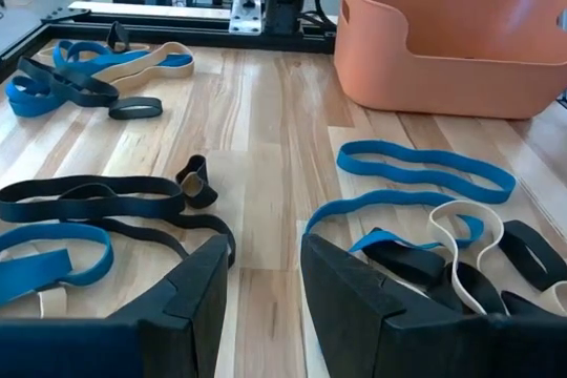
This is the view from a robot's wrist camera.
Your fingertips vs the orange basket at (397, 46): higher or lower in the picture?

In the picture, the fingertips appear lower than the orange basket at (397, 46).

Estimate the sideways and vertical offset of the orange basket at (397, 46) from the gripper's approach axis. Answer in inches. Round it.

Move the gripper 6 inches to the right and 3 inches up.

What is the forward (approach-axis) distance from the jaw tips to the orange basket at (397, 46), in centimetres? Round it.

28 centimetres along the approach axis.

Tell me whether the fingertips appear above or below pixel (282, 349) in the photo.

In the photo, the fingertips are above pixel (282, 349).

